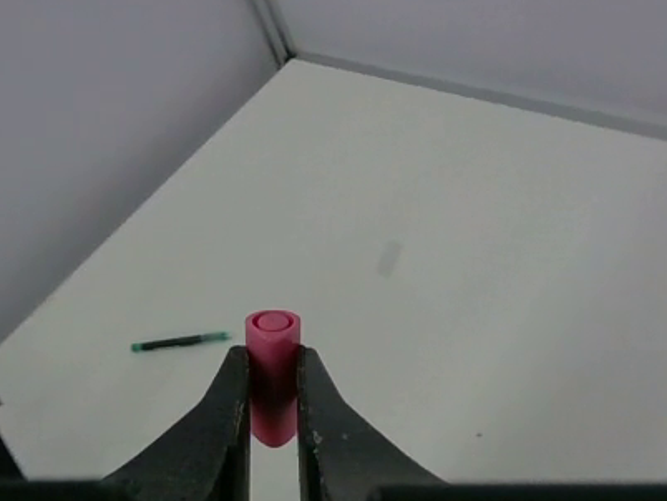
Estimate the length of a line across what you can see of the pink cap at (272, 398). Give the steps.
Physical size: about 3.2 cm
Endpoints: (272, 311), (272, 447)
Size in pixels = 447 - 311 = 136 px
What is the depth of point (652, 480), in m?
0.450
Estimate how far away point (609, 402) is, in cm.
49.8
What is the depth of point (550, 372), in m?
0.529
